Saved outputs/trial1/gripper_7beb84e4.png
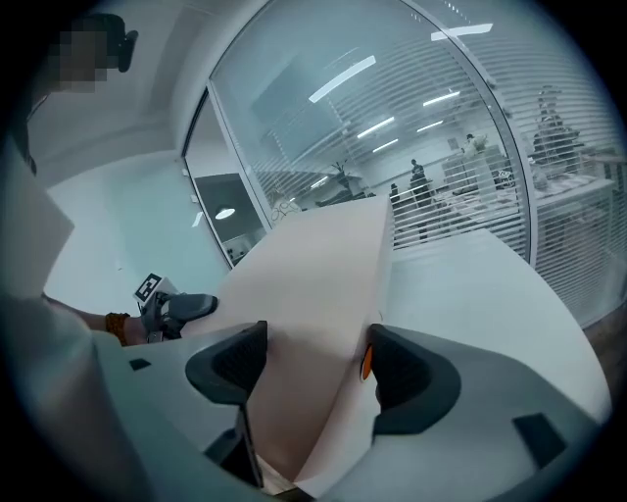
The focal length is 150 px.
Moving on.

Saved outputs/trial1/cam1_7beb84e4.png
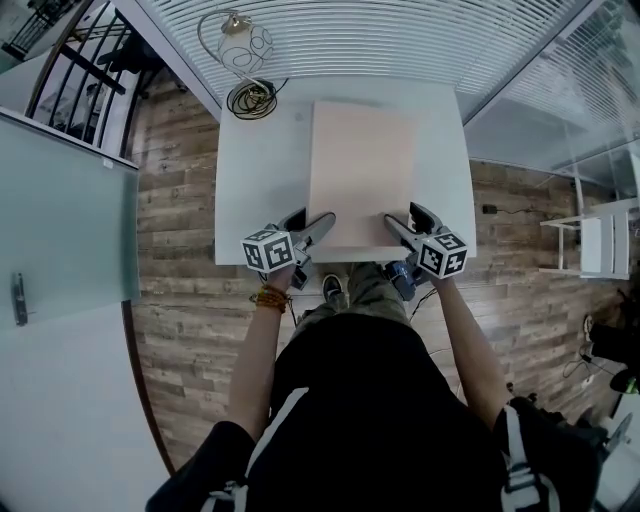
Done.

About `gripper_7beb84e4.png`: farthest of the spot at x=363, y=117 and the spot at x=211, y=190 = The spot at x=211, y=190.
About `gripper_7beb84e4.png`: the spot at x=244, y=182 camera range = 76.6 cm.
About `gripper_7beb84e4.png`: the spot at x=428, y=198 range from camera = 40.9 cm.
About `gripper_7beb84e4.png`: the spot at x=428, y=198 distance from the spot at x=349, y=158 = 32.1 cm.
